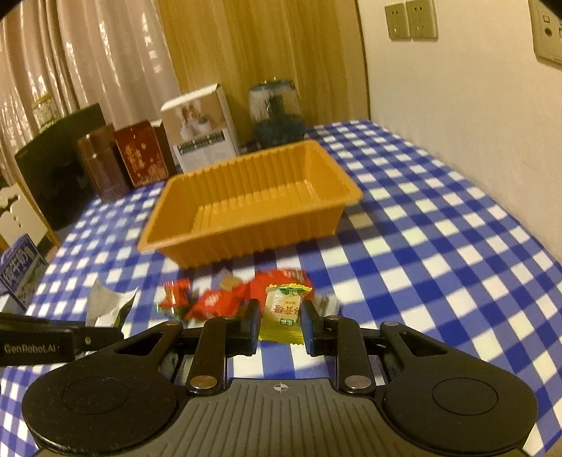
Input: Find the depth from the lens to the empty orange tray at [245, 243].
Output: 0.315 metres
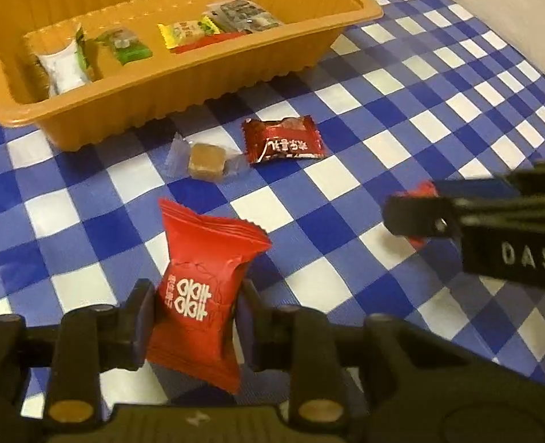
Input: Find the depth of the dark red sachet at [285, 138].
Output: 0.266 metres
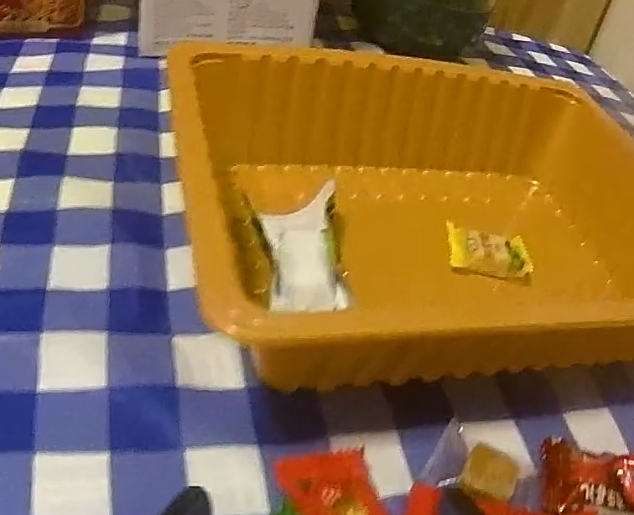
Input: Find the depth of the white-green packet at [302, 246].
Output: 0.268 metres
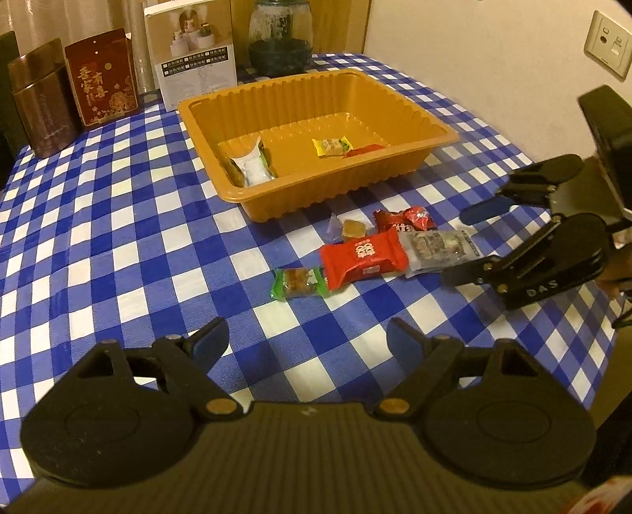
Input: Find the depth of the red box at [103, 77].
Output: 0.327 metres
